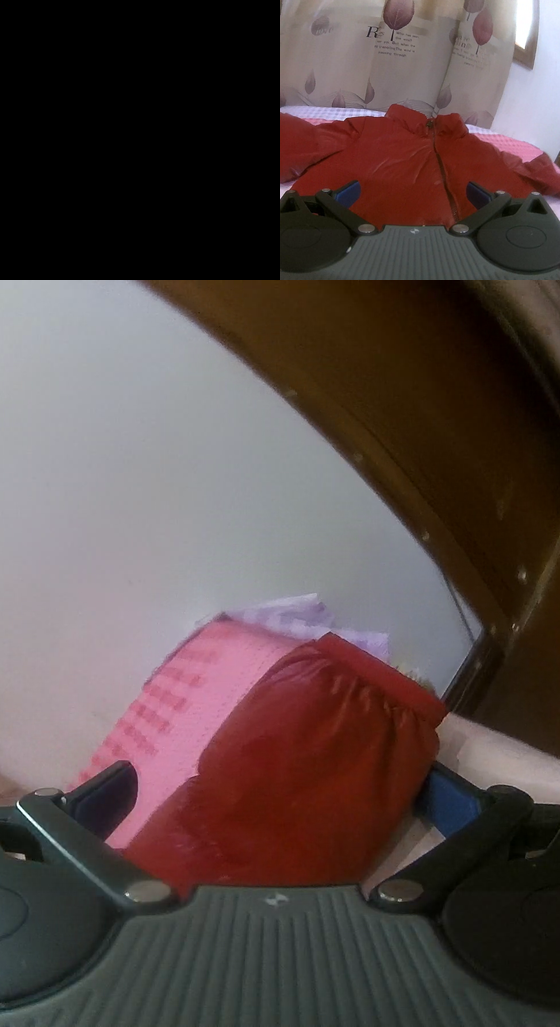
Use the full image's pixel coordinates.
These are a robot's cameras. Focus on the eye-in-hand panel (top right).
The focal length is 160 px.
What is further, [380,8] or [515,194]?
[380,8]

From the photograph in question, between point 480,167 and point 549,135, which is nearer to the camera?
point 480,167

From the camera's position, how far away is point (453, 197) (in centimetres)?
22.4

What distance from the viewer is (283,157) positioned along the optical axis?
0.645ft

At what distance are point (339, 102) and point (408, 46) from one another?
0.307 meters

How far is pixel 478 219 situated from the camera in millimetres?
66

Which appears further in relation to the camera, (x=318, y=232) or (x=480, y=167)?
(x=480, y=167)

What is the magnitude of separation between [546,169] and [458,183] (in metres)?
0.291

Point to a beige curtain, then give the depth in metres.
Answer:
[340,64], 0.457 metres

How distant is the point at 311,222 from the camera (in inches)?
2.05

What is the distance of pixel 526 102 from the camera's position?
1.882 feet

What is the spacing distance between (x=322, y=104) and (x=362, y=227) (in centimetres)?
59.6

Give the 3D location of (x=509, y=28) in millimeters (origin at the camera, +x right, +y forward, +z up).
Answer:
(328, 411, 404)

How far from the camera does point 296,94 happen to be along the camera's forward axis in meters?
0.475

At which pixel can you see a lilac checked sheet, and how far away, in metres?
(334, 110), 0.496 metres

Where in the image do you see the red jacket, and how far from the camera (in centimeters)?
[394,161], 27.8 centimeters

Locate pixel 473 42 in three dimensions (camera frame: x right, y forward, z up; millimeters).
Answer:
(169, 416, 304)

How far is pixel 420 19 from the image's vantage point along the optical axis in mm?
379

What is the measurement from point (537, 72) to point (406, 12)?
0.572 metres

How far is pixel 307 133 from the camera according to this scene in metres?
0.250
